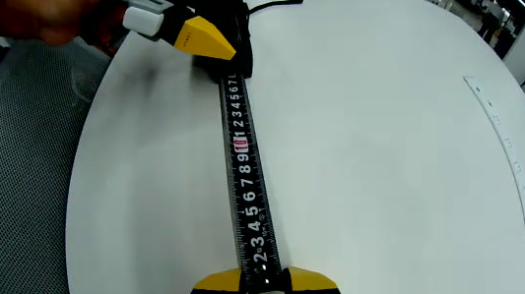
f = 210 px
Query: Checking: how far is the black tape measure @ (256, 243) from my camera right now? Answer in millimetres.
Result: approx. 114 mm
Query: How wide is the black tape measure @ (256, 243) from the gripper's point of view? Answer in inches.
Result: approx. 0.9 in
